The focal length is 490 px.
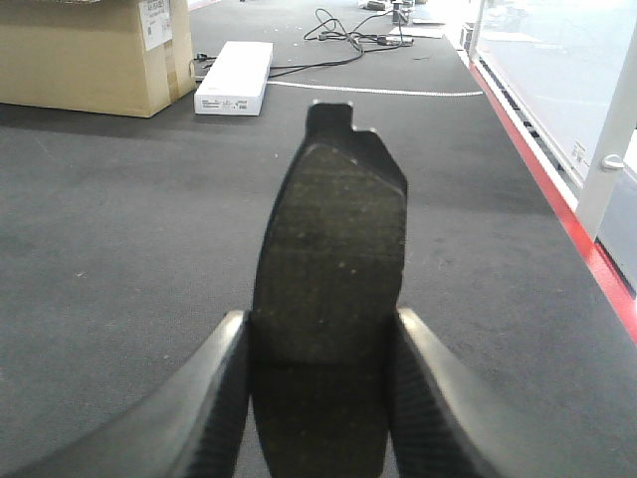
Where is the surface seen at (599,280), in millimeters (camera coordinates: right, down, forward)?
(330, 68, 583)

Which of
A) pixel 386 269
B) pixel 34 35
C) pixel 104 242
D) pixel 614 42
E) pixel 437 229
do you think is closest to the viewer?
pixel 386 269

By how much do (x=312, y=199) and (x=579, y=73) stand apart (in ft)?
2.898

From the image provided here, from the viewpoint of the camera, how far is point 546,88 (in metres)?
0.991

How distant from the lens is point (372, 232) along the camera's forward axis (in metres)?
0.115

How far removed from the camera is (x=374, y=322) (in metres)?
0.115

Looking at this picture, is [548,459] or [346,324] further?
[346,324]

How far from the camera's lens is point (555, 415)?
0.415 meters

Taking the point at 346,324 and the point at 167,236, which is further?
the point at 167,236

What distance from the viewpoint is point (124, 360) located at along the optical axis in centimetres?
45.6

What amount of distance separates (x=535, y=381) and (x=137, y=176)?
2.064 feet

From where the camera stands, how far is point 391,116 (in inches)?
42.76

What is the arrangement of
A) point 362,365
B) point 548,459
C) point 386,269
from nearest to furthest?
point 548,459
point 362,365
point 386,269

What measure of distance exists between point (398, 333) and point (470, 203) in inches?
26.25

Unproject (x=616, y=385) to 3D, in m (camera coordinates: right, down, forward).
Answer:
(0.267, 0.146, 0.444)

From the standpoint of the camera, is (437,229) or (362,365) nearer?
(362,365)

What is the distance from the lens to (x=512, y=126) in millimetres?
1042

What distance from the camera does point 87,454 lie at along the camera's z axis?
6.7 cm

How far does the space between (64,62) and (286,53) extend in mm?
775

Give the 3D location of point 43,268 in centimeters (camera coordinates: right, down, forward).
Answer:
(-31.6, 5.3, 57.2)

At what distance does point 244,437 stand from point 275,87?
40.14 inches

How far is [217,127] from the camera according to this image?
3.240ft

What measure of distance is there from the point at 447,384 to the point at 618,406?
1.412 ft
